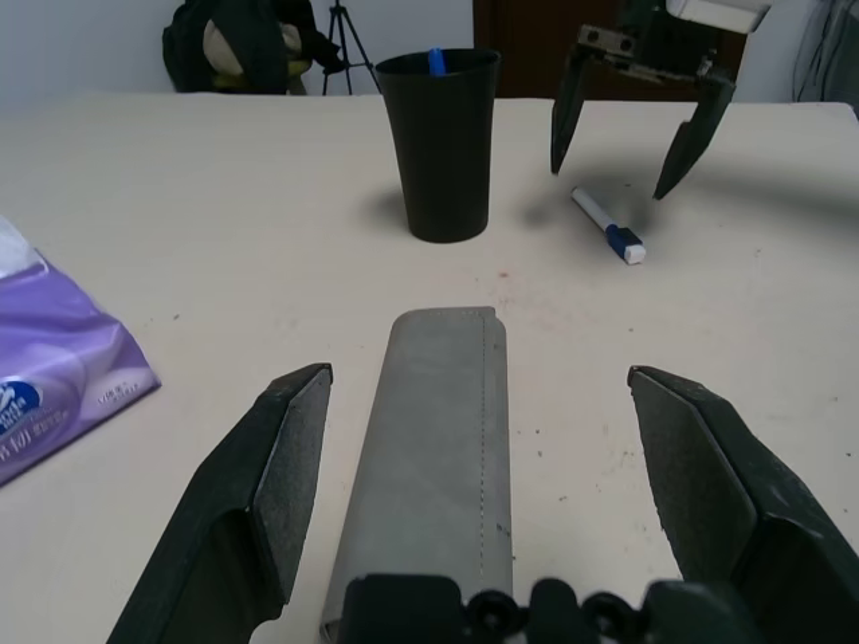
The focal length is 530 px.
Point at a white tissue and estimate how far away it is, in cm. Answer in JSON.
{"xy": [19, 255], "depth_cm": 24.7}
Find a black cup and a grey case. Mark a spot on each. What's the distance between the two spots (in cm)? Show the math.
Black cup: at (439, 114), depth ~ 31.5 cm
Grey case: at (427, 513), depth ~ 17.6 cm
Gap across the image ~ 19.0 cm
Depth gap = 31.5 - 17.6 = 13.9 cm
Straight-line distance = sqrt(gap across the image**2 + depth gap**2) = sqrt(19.0**2 + 13.9**2) = 23.5 cm
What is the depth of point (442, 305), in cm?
31.8
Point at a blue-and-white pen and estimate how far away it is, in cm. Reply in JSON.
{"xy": [622, 240], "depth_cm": 33.8}
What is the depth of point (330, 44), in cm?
168.0
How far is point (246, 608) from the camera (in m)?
0.079
